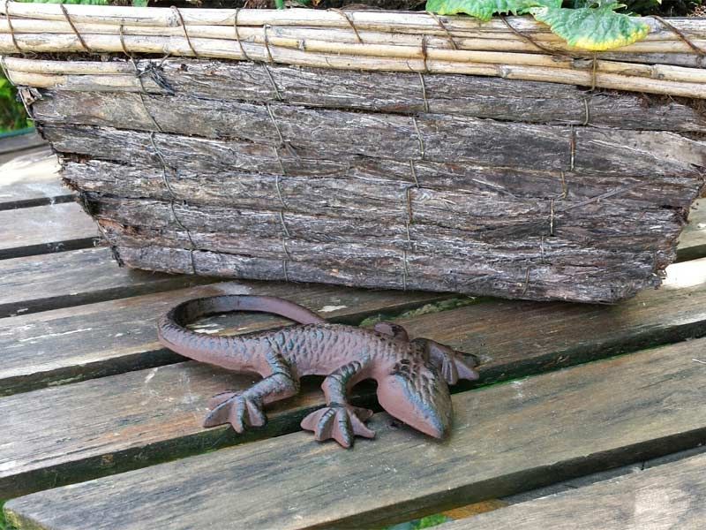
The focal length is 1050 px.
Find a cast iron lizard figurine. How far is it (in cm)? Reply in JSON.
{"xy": [322, 356], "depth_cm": 61.8}
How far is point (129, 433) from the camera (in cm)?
59.3
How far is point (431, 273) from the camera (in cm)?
69.9
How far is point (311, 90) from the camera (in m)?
0.628
